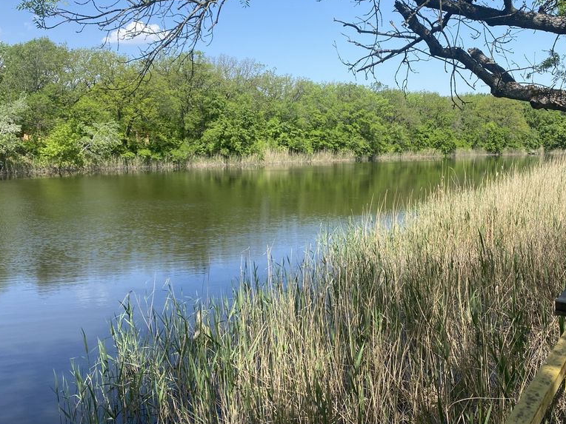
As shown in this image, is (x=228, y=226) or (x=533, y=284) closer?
(x=533, y=284)

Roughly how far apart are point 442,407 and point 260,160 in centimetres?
3732

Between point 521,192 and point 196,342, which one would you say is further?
point 521,192

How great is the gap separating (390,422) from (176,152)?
35367mm

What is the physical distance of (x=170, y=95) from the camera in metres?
37.2

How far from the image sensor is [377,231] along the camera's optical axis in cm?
628

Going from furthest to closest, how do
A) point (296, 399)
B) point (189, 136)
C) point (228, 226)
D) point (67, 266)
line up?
point (189, 136) → point (228, 226) → point (67, 266) → point (296, 399)

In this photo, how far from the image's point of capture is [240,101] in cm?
4137

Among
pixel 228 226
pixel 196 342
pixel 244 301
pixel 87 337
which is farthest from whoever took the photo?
pixel 228 226

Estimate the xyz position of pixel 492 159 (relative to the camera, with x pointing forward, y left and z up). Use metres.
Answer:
(45.70, -18.32, 4.60)

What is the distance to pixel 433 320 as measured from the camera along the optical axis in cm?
357

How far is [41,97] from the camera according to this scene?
31735mm

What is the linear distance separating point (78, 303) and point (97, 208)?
30.6 feet

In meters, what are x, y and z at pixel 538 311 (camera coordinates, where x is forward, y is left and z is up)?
(4.07, -2.00, -0.78)

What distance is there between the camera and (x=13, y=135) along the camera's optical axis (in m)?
27.9

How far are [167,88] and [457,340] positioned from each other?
36.5 meters

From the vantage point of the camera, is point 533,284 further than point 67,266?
No

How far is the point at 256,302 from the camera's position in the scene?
14.4 ft

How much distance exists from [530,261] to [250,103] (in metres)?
38.7

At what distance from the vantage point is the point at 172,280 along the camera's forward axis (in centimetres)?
816

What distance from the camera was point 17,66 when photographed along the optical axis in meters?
32.4

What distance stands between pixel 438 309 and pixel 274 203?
43.7ft

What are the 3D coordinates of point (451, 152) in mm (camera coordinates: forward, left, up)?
(55096, -17731, 6311)
